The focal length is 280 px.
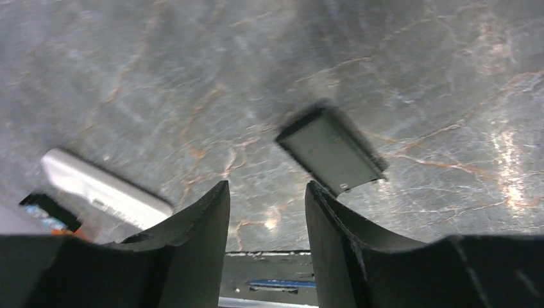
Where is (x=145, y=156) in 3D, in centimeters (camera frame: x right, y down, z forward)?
(-10.7, 0.2, 23.6)

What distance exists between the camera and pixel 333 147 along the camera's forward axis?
166mm

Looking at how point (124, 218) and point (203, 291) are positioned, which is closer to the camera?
point (203, 291)

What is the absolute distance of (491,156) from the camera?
0.468 ft

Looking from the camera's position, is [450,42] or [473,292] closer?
[473,292]

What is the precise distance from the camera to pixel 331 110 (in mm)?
152

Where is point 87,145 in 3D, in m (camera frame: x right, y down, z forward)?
(-0.167, -0.008, 0.251)

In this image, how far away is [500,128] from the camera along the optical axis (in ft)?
0.432

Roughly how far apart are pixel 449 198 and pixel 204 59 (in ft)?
0.550

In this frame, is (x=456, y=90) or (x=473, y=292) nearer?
(x=473, y=292)

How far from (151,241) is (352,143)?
121 millimetres

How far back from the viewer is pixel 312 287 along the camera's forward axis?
1.003 feet

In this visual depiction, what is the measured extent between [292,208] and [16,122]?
0.272m

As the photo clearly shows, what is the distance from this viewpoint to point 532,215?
0.524ft

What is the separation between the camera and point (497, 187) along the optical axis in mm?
154

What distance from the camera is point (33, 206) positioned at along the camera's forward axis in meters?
0.362

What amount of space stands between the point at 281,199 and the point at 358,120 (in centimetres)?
9.6

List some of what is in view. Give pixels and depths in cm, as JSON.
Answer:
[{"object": "small black cover", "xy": [330, 152], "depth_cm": 16.9}]
